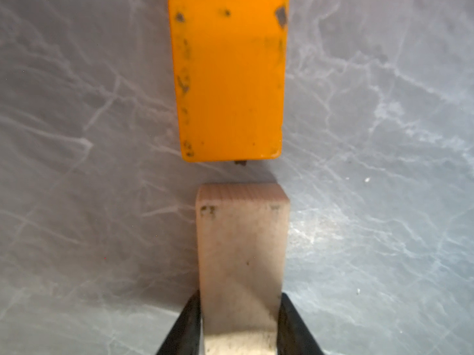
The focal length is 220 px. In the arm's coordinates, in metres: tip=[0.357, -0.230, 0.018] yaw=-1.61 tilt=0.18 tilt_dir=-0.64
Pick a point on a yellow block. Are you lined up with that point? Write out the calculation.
Yellow block: pixel (228, 27)
Where the gripper would land: (240, 305)
Error right in the picture ~ -0.004 m
Error up in the picture ~ 0.095 m
Picture right, in the arm's axes = (cos(yaw), sin(yaw)) = (cos(-1.61), sin(-1.61)) = (-0.039, -0.999)
Picture up, in the arm's axes = (-sin(yaw), cos(yaw)) = (0.999, -0.039)
Move = error right * picture right + error up * picture up = -0.004 * (-0.039, -0.999) + 0.095 * (0.999, -0.039) = (0.095, 0.000) m
Goal = tip + move = (0.357, -0.230) + (0.095, 0.000) = (0.452, -0.230) m
Distance to move = sqrt(0.095**2 + 0.000**2) = 0.095 m
Lined up (within 0.02 m)? 0.095 >= 0.02, so no
